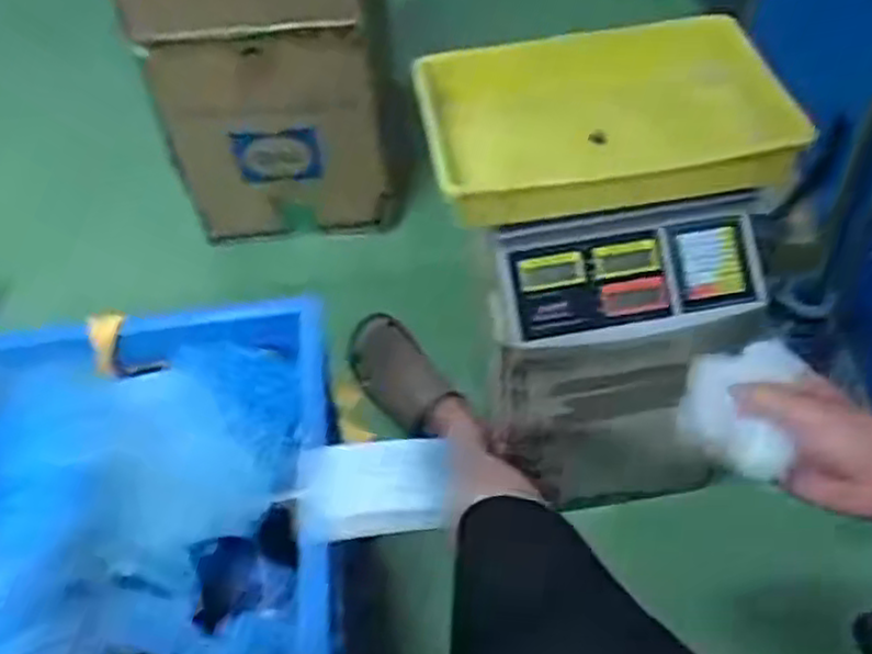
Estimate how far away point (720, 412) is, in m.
0.53
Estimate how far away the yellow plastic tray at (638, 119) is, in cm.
84.1
